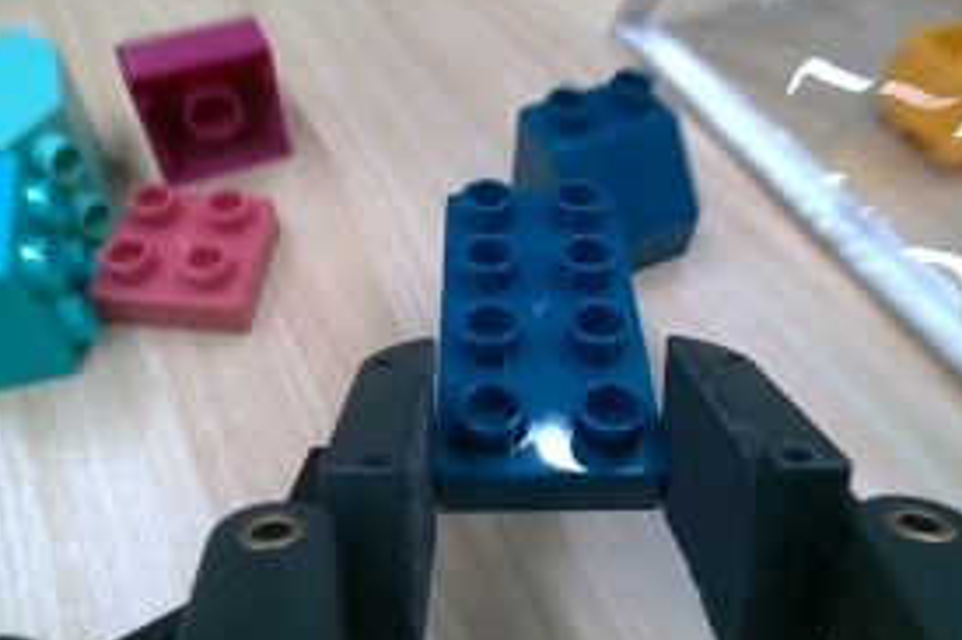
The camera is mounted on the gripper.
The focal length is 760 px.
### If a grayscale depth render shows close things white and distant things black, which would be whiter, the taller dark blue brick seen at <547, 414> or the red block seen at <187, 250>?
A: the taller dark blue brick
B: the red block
A

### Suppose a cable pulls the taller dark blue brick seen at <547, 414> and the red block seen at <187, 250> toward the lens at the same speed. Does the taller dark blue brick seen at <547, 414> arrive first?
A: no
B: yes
B

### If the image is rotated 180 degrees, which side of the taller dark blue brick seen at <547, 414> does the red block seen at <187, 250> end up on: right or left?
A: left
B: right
B

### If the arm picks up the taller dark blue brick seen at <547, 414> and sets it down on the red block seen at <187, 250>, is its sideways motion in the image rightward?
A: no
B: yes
A

